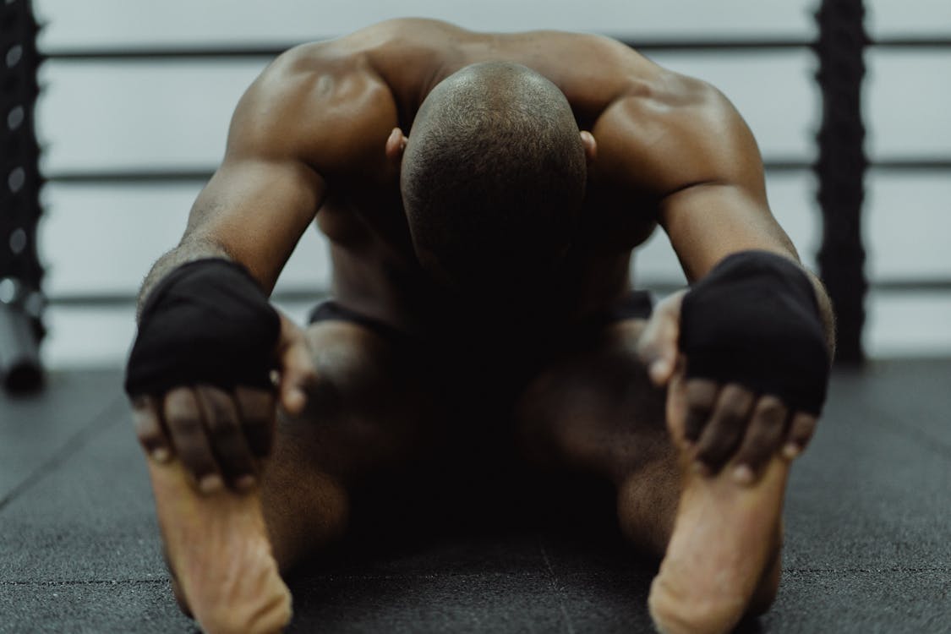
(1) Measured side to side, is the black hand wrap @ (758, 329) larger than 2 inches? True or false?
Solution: True.
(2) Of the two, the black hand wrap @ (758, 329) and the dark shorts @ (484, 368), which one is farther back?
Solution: The dark shorts is the more distant one.
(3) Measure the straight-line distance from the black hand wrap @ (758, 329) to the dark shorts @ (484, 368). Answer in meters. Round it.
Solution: Around 0.47 meters, point to point.
